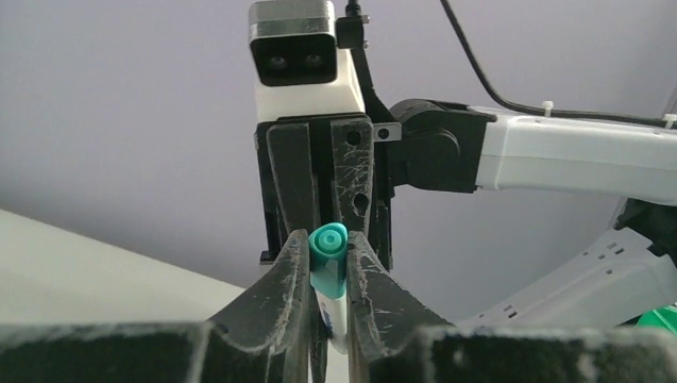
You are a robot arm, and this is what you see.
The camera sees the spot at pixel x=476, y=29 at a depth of 25 inches.
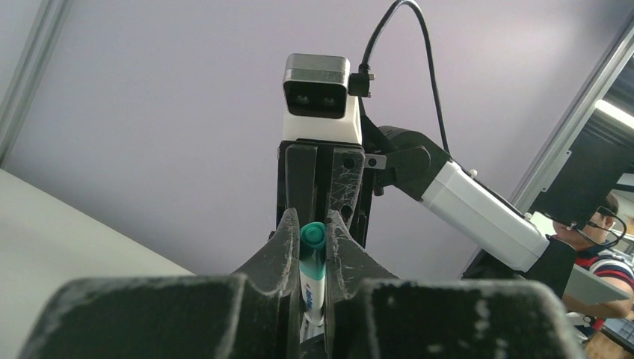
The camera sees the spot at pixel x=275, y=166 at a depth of 27 inches.
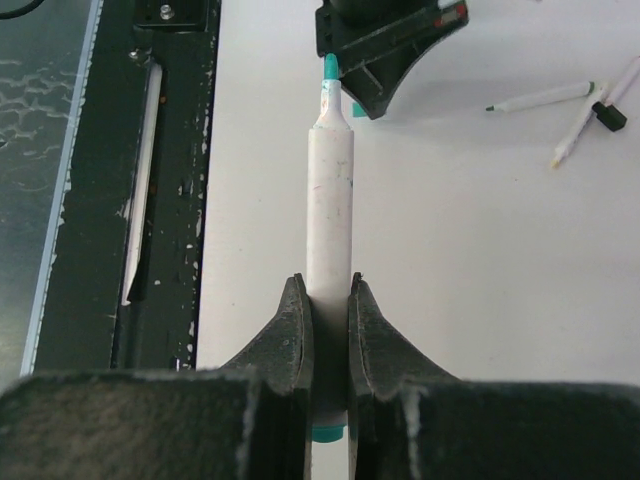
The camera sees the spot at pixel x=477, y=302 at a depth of 14 inches.
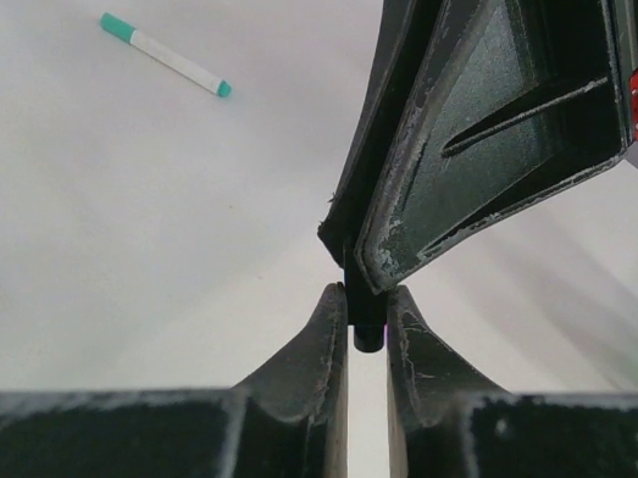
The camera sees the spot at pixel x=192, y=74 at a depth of 17 inches.
